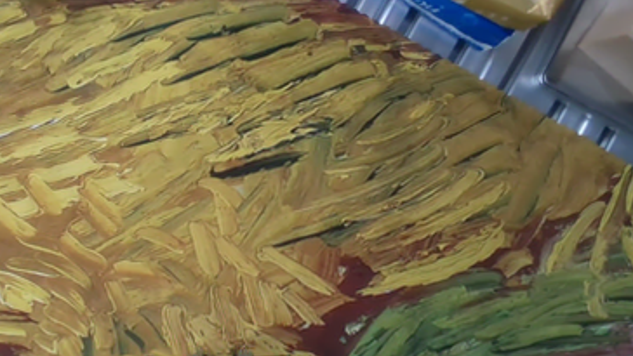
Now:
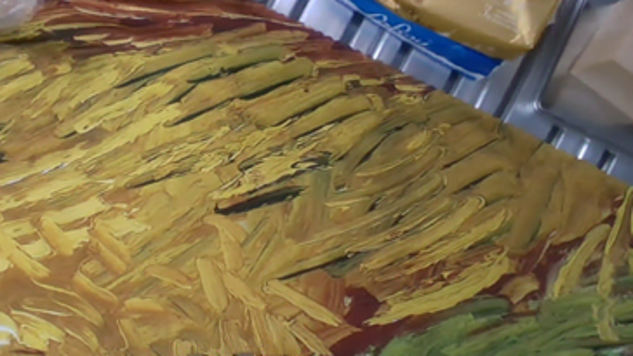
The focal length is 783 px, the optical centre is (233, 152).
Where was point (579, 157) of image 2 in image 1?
[580, 133]
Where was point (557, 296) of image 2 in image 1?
[550, 271]
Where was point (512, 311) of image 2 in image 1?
[504, 285]
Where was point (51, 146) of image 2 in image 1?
[41, 100]
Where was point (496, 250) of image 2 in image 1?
[492, 224]
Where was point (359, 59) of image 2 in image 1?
[365, 24]
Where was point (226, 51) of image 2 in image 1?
[229, 8]
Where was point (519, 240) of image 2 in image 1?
[515, 214]
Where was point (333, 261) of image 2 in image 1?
[329, 229]
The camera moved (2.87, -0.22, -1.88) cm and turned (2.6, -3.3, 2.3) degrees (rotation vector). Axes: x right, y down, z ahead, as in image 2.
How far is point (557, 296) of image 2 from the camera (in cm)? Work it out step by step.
In image 1: (550, 271)
Lens distortion: small
Without the rotation = (550, 271) rotated by (-2.6, 3.3, -2.3) degrees = (612, 297)
Shift in x = 612 - 557 = 55 px
Pixels from centre = 612 - 233 = 379 px
Depth = (focal length * move right - pixels from centre * move ahead) / shift = (783 * 2.87 - 379 * (-1.88)) / 55 = (2247.21 - (-712.52)) / 55 = 2959.73 / 55 = 53.8 cm
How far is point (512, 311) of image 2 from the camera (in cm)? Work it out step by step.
In image 1: (504, 285)
Lens distortion: small
Without the rotation = (504, 285) rotated by (-2.6, 3.3, -2.3) degrees = (564, 313)
Shift in x = 564 - 512 = 52 px
Pixels from centre = 564 - 233 = 331 px
Depth = (focal length * move right - pixels from centre * move ahead) / shift = (783 * 2.87 - 331 * (-1.88)) / 52 = (2247.21 - (-622.28)) / 52 = 2869.49 / 52 = 55.2 cm
